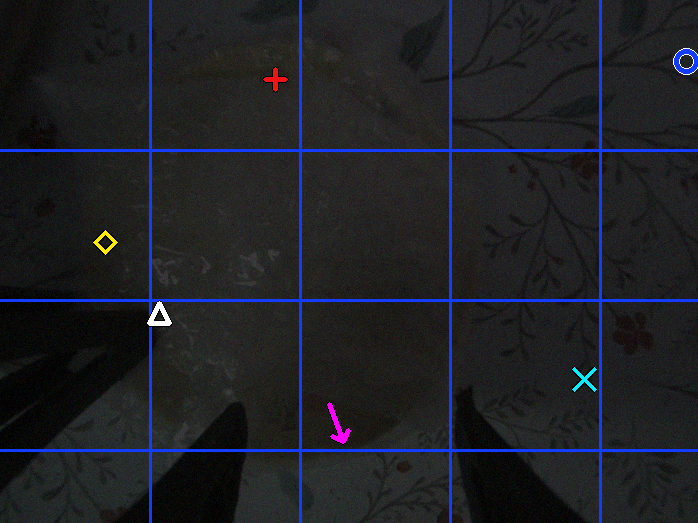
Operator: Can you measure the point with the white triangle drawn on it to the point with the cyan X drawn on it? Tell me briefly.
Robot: About 0.189m, straight-line.
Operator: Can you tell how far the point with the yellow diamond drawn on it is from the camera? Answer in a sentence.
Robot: Its depth is about 0.117m.
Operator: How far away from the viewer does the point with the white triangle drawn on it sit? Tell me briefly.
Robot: Close to 0.118m.
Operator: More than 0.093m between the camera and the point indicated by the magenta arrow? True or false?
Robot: True
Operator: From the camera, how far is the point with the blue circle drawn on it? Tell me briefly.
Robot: Roughly 0.127m.
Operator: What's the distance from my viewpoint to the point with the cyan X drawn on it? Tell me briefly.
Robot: Depth: 0.135m.
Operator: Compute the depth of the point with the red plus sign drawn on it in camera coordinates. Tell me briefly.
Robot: 0.118m, roughly.
